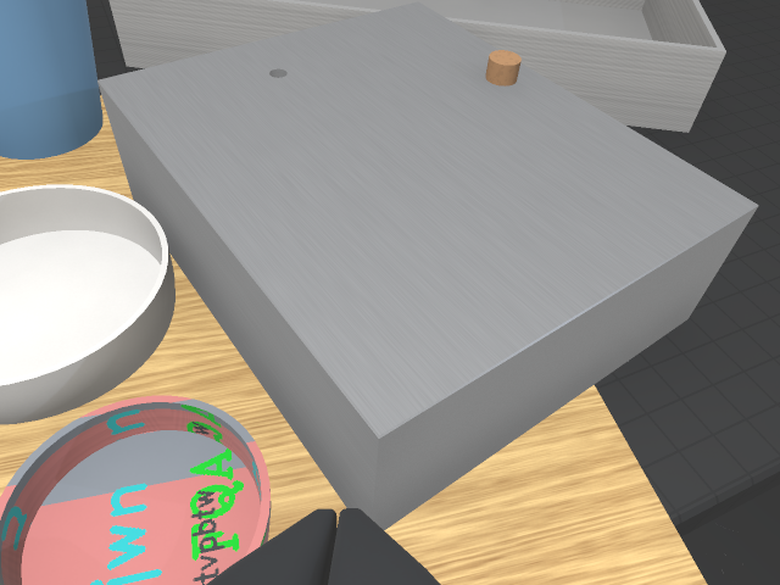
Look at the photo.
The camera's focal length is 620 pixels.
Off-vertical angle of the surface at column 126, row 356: 4 degrees
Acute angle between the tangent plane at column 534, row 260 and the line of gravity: 90 degrees
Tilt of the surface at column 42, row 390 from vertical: 2 degrees
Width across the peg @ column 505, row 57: 1.4 cm
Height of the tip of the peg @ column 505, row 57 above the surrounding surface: 1.0 cm
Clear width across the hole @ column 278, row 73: 0.8 cm
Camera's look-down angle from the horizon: 47 degrees
